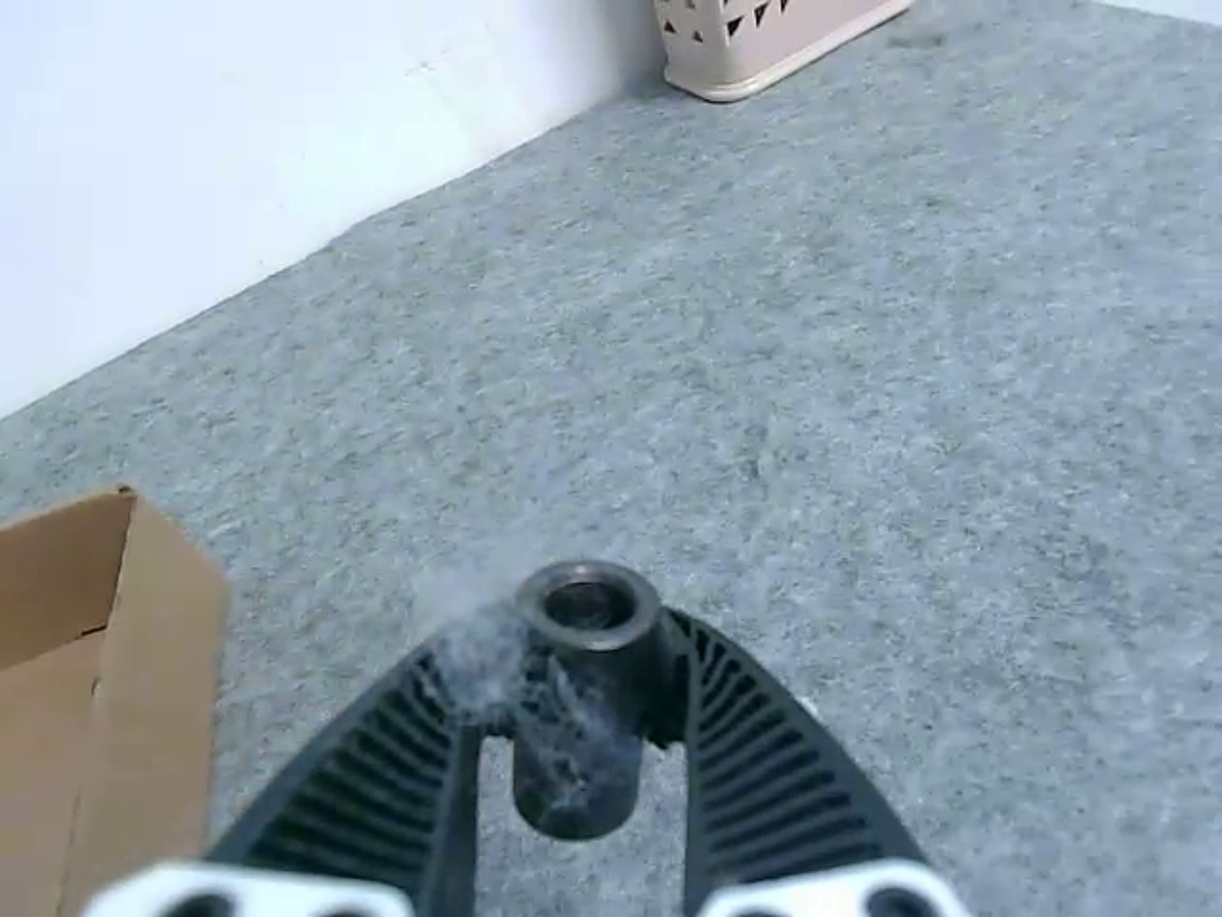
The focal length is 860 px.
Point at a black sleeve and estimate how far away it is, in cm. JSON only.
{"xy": [579, 717], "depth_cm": 10.6}
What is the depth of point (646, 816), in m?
0.204
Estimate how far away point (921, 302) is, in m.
0.302
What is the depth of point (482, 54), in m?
0.427
